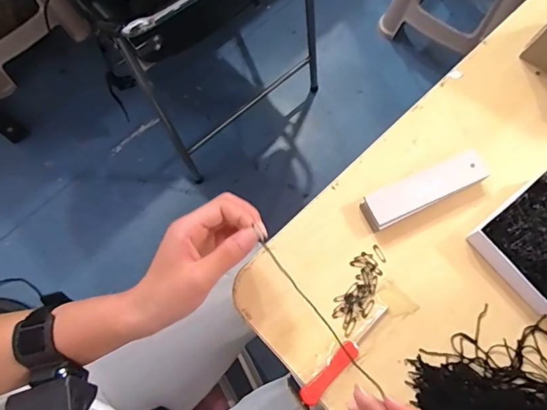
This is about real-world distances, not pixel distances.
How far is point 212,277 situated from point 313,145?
3.179ft

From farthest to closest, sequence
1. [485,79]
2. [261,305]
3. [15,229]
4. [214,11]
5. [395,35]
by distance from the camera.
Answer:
[395,35] → [15,229] → [214,11] → [485,79] → [261,305]

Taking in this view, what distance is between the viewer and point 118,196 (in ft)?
4.121

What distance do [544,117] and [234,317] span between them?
448 millimetres

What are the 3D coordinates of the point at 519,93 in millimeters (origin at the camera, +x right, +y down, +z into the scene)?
(274, -123, 469)

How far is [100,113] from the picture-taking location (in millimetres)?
1279

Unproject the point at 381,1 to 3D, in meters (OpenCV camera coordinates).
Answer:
(0.367, -0.688, 1.420)

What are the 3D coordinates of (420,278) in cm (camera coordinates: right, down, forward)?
(14.1, 7.0, 40.5)

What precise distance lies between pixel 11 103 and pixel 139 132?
0.452 meters

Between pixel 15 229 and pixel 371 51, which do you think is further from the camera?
pixel 371 51

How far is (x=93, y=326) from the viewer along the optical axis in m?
0.343

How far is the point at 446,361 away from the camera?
1.243ft

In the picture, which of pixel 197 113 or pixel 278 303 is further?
pixel 197 113

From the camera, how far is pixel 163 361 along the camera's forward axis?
1.818 feet

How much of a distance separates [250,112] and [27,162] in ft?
2.321

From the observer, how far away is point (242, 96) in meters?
1.320

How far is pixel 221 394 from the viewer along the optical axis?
2.087 ft

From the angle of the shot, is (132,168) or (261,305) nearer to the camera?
(261,305)

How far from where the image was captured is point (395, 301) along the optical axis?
0.398m

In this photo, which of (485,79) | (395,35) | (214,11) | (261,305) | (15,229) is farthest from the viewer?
(395,35)

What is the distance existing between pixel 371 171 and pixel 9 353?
0.369 m

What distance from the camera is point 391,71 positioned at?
1.330 m

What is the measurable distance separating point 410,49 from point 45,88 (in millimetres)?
1170
